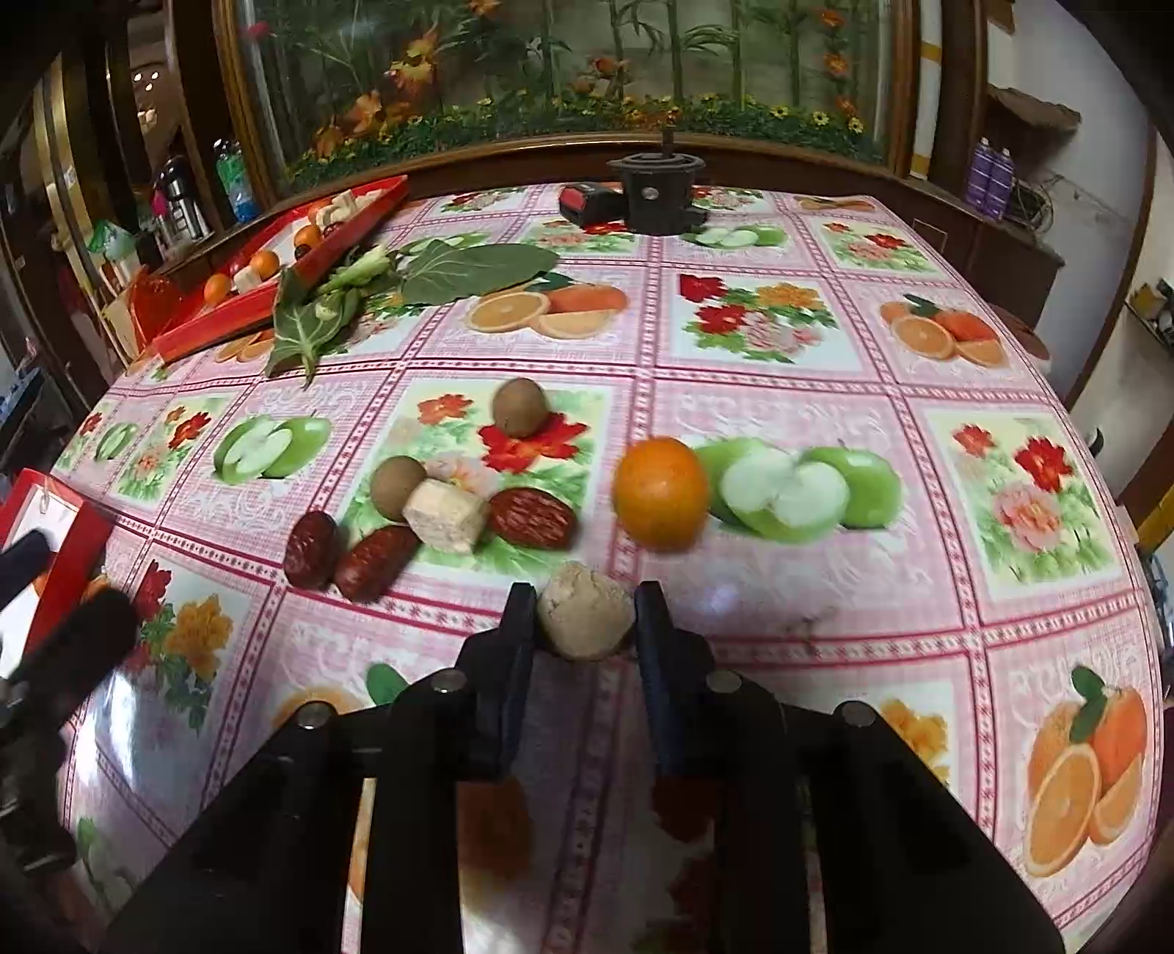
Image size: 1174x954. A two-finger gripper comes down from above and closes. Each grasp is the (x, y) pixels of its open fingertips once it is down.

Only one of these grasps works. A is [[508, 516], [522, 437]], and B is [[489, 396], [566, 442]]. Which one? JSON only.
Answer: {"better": "B", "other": "finger_hits_object"}

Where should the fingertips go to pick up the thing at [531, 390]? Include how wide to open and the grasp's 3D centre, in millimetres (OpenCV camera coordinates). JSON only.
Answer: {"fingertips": [[494, 470], [548, 381]], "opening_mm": 52, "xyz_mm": [-22, -24, 173]}

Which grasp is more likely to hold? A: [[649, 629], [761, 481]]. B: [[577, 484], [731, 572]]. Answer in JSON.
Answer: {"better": "B", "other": "slips"}

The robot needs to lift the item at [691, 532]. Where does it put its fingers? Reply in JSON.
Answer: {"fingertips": [[577, 506], [737, 523]]}

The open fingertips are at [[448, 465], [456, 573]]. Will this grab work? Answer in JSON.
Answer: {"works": true}

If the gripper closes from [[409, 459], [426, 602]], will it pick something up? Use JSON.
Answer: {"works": true}

